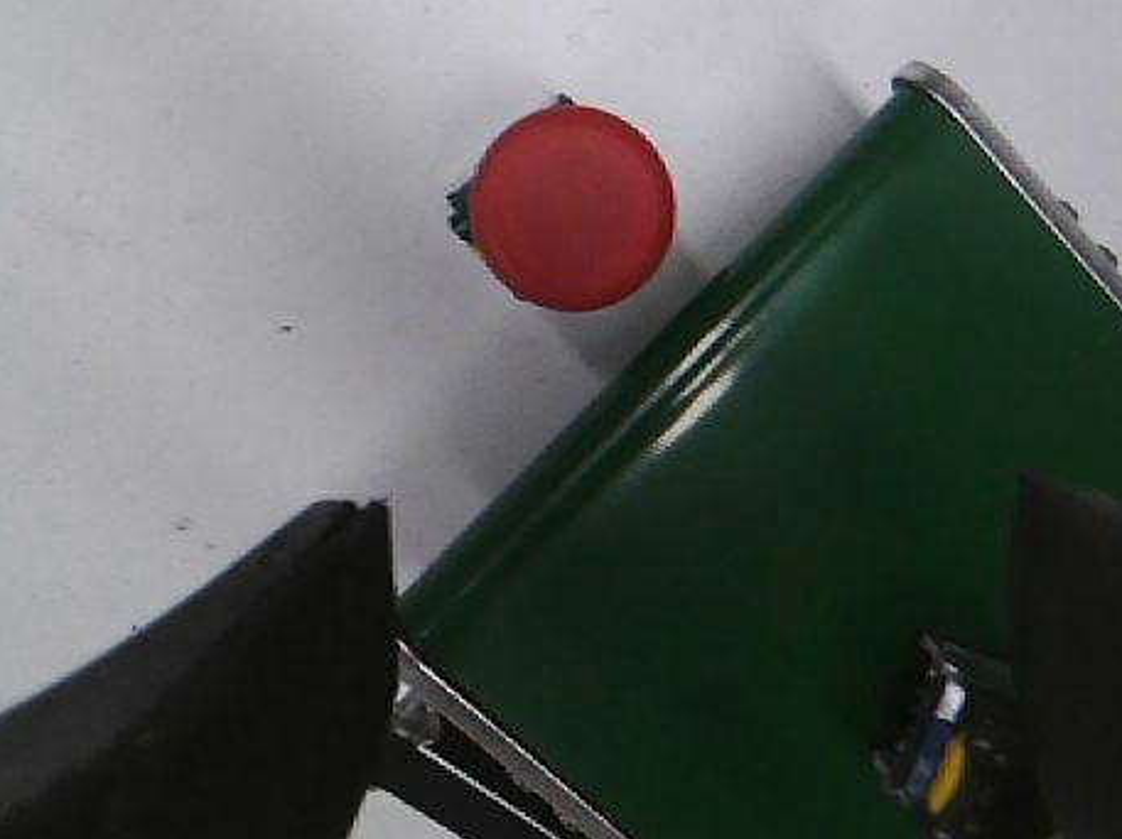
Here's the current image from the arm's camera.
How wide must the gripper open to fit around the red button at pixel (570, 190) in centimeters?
about 3.8 cm

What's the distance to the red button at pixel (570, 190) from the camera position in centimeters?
about 22.3 cm

